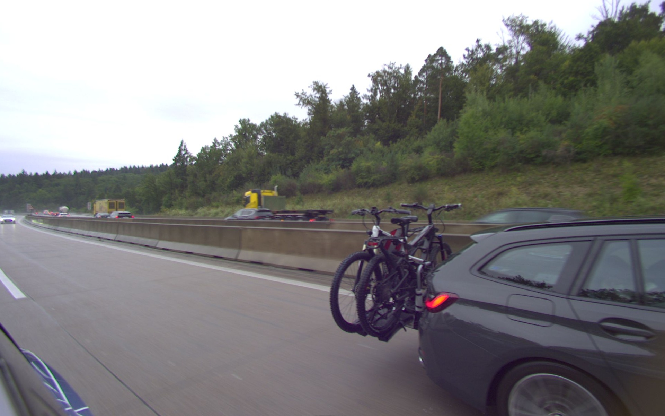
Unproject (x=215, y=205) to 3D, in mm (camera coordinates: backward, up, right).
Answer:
(-59723, 319, -19296)

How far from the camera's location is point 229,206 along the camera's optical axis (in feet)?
195

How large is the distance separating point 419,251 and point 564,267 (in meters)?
1.08

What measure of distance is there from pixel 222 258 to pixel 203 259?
1.05m

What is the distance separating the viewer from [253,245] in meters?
10.0

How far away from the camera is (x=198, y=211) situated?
6260cm

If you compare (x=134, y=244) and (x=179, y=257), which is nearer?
(x=179, y=257)

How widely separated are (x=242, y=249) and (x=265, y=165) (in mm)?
67324

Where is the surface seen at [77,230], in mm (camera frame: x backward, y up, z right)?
(-25740, -1676, -18635)

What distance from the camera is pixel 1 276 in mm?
8580

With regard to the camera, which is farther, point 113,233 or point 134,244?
point 113,233

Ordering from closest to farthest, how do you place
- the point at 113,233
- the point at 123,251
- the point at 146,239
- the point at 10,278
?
the point at 10,278
the point at 123,251
the point at 146,239
the point at 113,233

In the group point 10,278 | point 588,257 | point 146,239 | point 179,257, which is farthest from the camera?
point 146,239

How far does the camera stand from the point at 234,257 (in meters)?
10.5

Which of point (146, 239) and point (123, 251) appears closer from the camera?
point (123, 251)

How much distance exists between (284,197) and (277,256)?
1937 cm

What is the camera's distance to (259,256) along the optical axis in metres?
9.81

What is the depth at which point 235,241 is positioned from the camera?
10.8 metres

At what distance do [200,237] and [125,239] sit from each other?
8.08 meters

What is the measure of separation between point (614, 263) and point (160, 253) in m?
14.1

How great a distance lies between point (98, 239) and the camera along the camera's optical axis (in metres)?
20.7

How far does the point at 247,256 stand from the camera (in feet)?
33.3

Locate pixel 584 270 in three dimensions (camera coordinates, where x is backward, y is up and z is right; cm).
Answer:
(-196, -35, 146)
